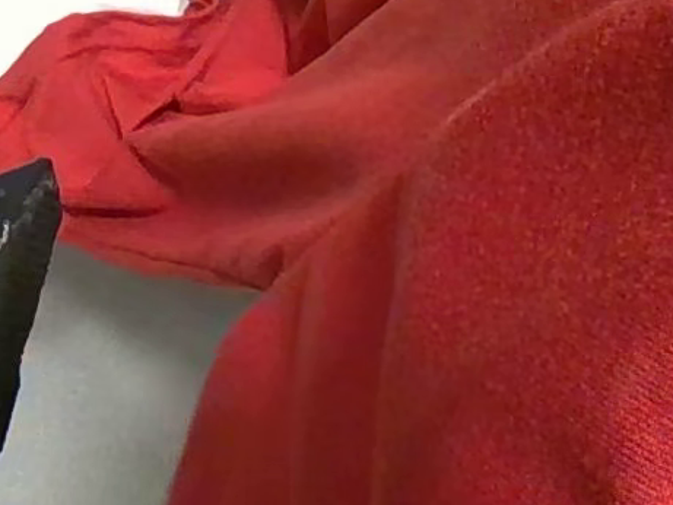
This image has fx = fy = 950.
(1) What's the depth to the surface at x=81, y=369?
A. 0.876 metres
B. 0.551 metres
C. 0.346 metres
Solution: A. 0.876 metres
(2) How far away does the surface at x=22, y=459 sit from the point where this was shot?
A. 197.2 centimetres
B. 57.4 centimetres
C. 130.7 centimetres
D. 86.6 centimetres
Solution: D. 86.6 centimetres
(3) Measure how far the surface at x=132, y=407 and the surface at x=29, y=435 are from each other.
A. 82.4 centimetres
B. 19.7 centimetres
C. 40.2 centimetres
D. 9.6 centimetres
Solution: D. 9.6 centimetres
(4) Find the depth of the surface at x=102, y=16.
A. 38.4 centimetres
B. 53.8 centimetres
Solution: B. 53.8 centimetres
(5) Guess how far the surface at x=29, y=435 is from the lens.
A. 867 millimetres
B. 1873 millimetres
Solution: A. 867 millimetres
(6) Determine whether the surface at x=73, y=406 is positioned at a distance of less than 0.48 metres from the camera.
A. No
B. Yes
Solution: A. No
